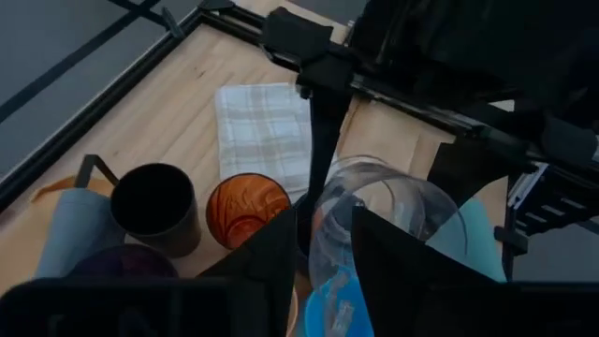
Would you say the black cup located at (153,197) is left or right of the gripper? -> Left.
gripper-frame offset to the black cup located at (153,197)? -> Left 6.8 inches; down 3.3 inches; forward 8.0 inches.
